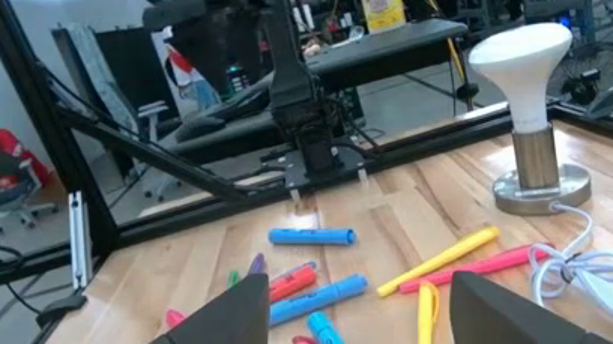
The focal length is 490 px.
**Question:** Depth-wise, the spot at pixel (102, 266) or the spot at pixel (612, 266): which comes first?
Options: the spot at pixel (102, 266) | the spot at pixel (612, 266)
**Answer:** the spot at pixel (612, 266)

**Question:** I want to know how far the spot at pixel (364, 338) is from the camera.
Options: 382 mm | 206 mm
**Answer:** 382 mm

**Question:** Distance, the spot at pixel (612, 266) to the spot at pixel (538, 320)?
Options: 161 mm | 295 mm
**Answer:** 295 mm

**Question:** Does the spot at pixel (433, 332) appear deeper in the image than the spot at pixel (538, 320)?
Options: No | Yes
**Answer:** Yes

**Question:** Is the spot at pixel (98, 72) more distant from the camera than 7700 mm?
Options: Yes | No
**Answer:** No

**Question:** Depth reading at the spot at pixel (394, 26)?
Options: 1392 mm | 683 mm
**Answer:** 1392 mm

**Question:** how far between the spot at pixel (98, 72) and the spot at pixel (433, 332)
Options: 1551 mm | 2733 mm | 4815 mm | 8482 mm
**Answer:** 4815 mm

